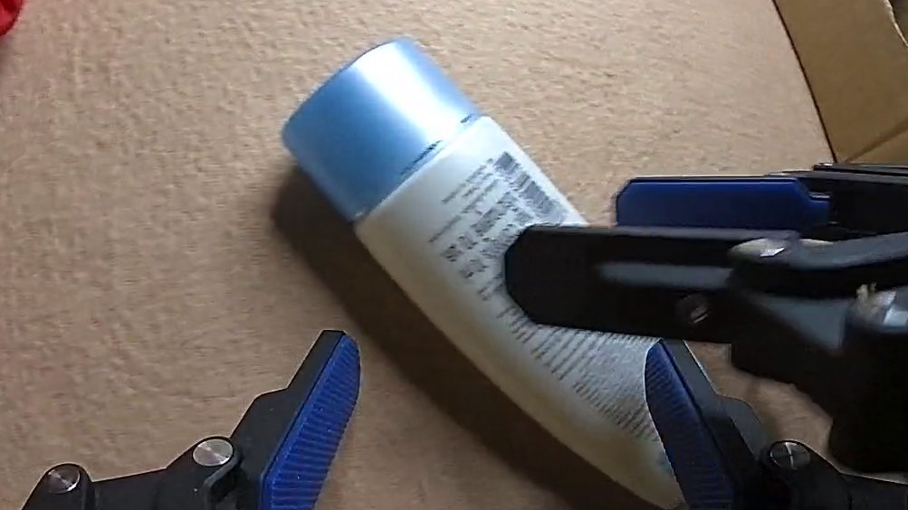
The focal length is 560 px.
How far does the camera sit from the blue-capped white bottle? Give it in centimetres. Roughly is fine. Reply in plain English.
The scene depth at the blue-capped white bottle is 11 cm.
In three-dimensional space, how far apart are the blue cap at (387, 110) and the blue-capped white bottle at (432, 184)? Give it in centimetres. Roughly is fine. Reply in plain English.
Going straight from the blue cap at (387, 110) to the blue-capped white bottle at (432, 184) covers 2 cm.
how big is the blue cap lengthwise
Give it in centimetres. Roughly is fine. Reply in plain English.
Tip to tip, the blue cap measures about 4 cm.
